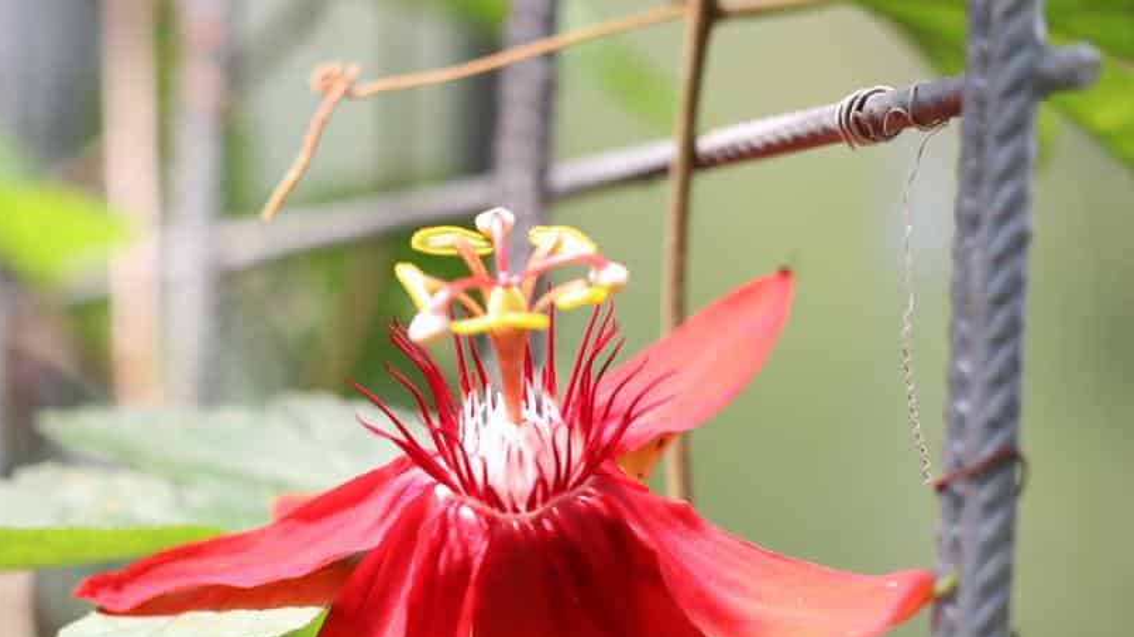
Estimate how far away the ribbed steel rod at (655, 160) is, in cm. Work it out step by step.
Opposite edges: (213, 250), (1097, 64)
True size ~ 11.2 cm
Apparent size = sqrt((1097 - 213)**2 + (250 - 64)**2) = 903 px
Focal length ~ 3600 px
Distance = focal length * true size / apparent size = 3600 * 11.2 / 903 = 44.7 cm
